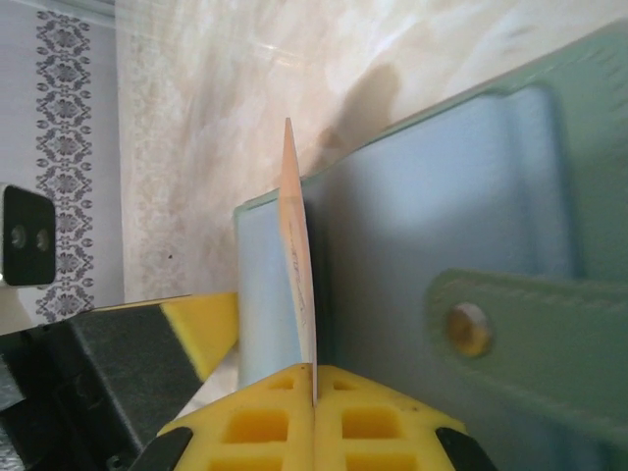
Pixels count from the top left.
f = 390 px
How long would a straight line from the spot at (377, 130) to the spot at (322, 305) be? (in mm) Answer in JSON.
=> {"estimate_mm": 55}
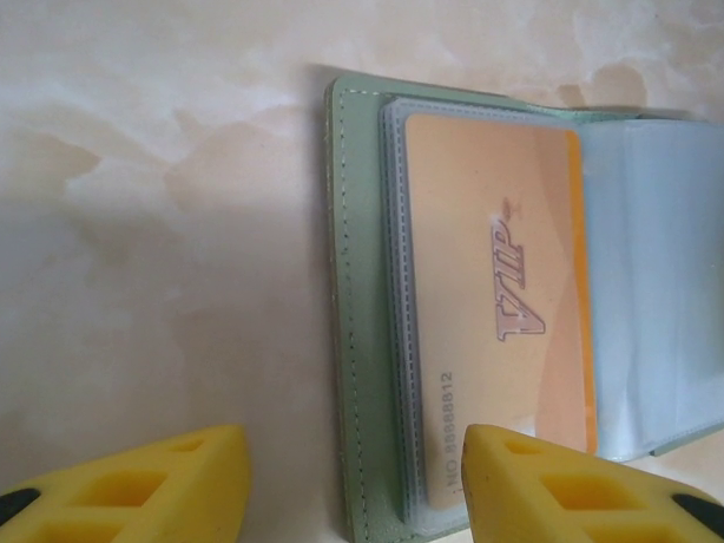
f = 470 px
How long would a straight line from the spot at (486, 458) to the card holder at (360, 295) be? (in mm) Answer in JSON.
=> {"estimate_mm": 41}
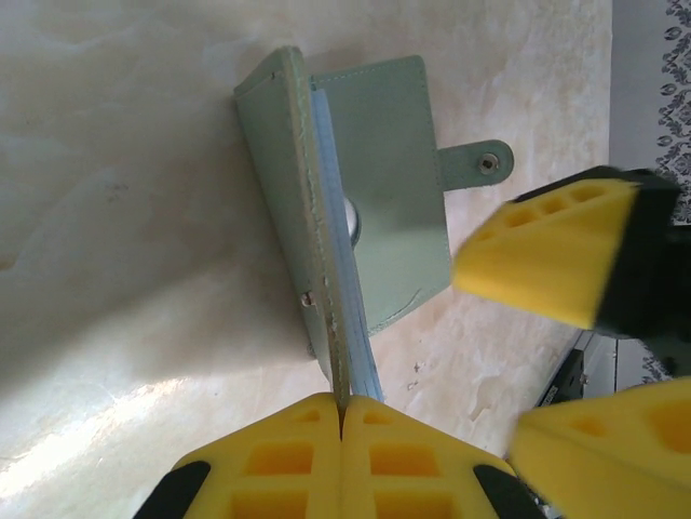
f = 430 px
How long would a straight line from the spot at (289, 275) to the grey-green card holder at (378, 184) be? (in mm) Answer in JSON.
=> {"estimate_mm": 51}
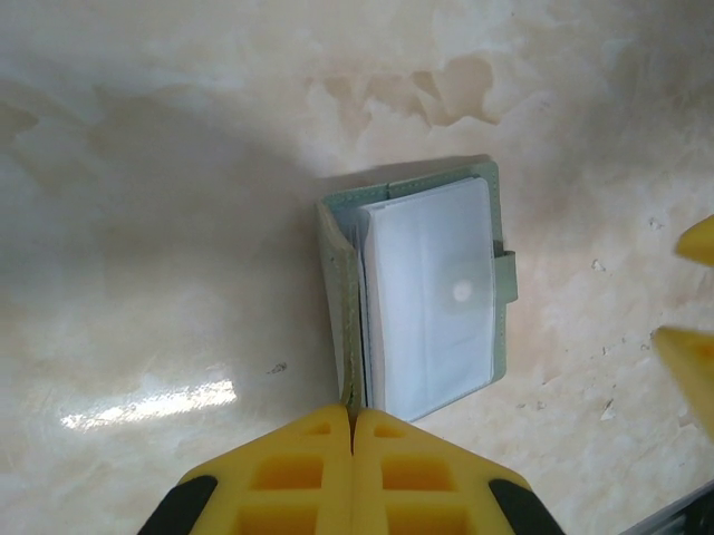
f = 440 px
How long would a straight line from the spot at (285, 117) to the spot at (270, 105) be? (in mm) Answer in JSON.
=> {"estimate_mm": 6}
